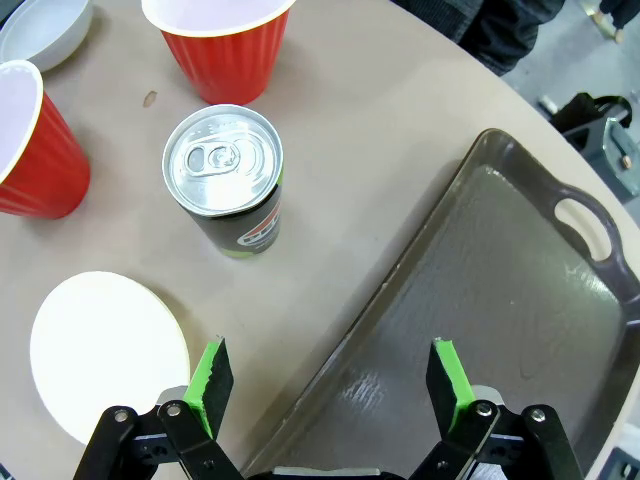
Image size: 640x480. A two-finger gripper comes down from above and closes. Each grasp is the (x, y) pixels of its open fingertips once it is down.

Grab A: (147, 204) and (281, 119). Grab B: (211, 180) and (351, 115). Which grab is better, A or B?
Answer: A

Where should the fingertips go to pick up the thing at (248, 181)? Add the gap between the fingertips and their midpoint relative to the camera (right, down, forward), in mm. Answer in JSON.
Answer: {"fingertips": [[160, 208], [299, 156]], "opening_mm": 73, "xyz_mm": [-46, -32, 171]}

